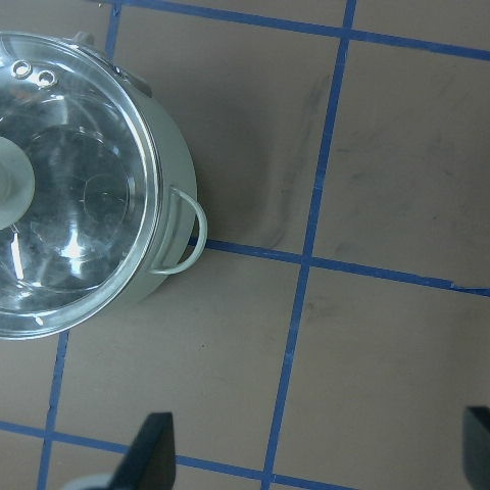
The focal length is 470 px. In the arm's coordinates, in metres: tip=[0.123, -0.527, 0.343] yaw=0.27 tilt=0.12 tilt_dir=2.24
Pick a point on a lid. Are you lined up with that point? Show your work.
Lid: pixel (55, 178)
Spot straight below the gripper: (306, 305)
Offset right in the image: about -0.205 m
Offset up in the image: about 0.120 m
Image right, in the arm's axes = (cos(yaw), sin(yaw)) = (cos(0.27), sin(0.27)) = (0.964, 0.267)
Image up, in the arm's axes = (-sin(yaw), cos(yaw)) = (-0.267, 0.964)
Move = offset right * image right + offset up * image up = -0.205 * (0.964, 0.267) + 0.120 * (-0.267, 0.964) = (-0.230, 0.061) m
New position = tip + move = (0.123, -0.527) + (-0.230, 0.061) = (-0.107, -0.466) m
Length of the move = sqrt((-0.230)^2 + 0.061^2) = 0.238 m
Lined up (within 0.02 m)? 0.238 >= 0.02, so no
